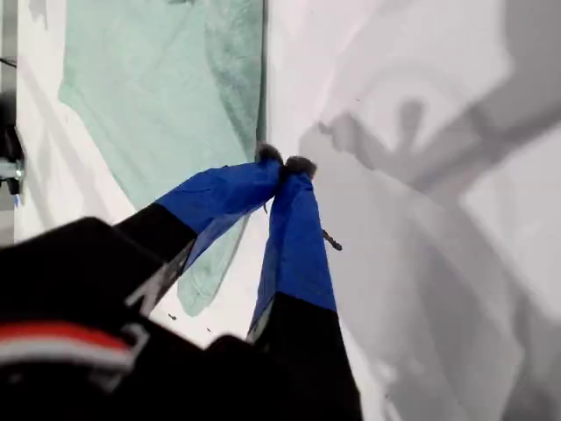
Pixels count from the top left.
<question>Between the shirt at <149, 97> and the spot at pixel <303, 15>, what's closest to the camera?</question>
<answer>the spot at pixel <303, 15></answer>
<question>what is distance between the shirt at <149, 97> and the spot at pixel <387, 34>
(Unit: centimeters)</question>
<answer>17.5 cm</answer>
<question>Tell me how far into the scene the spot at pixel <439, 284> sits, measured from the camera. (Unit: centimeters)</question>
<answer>17.3 cm</answer>
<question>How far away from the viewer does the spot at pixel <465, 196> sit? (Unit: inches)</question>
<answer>6.3 in</answer>
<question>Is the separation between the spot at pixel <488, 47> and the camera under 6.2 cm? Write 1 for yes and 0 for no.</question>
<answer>0</answer>
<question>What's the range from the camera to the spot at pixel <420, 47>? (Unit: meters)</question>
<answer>0.163 m</answer>
